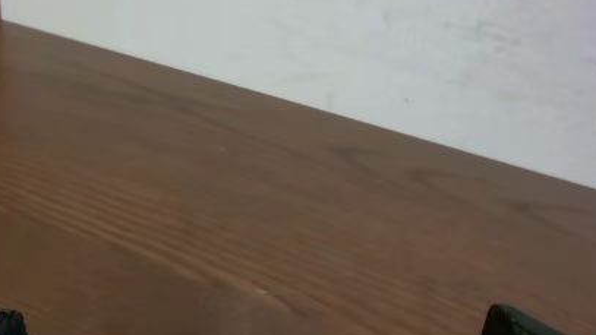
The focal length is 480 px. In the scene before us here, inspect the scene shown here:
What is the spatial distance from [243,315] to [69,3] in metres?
0.53

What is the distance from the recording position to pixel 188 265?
1.107ft

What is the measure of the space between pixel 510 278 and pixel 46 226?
1.229 ft

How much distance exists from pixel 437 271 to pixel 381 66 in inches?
10.79

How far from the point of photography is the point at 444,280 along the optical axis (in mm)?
395

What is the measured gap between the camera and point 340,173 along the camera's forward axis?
50.0 centimetres

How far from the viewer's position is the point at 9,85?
1.628 ft

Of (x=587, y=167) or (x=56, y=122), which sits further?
(x=587, y=167)

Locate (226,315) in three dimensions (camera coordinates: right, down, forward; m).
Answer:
(-0.047, 0.097, 0.308)

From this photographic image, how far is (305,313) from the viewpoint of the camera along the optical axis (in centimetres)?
32.7

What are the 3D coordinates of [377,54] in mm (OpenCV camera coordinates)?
(92, -134, 578)

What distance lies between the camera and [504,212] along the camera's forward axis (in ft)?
1.68

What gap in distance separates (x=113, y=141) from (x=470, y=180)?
1.273ft

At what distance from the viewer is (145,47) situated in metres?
0.63

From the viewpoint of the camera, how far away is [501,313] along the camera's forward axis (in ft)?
0.31

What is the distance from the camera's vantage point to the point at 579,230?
1.687 feet

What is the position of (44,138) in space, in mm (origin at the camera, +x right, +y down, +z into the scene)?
(-242, -28, 428)

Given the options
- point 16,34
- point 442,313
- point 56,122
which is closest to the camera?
point 442,313

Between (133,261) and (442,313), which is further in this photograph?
(442,313)

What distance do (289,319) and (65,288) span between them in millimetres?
148

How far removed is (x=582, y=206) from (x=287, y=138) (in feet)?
1.09

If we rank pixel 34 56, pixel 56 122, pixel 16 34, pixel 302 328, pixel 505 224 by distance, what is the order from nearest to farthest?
1. pixel 302 328
2. pixel 56 122
3. pixel 505 224
4. pixel 34 56
5. pixel 16 34

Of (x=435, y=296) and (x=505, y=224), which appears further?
(x=505, y=224)
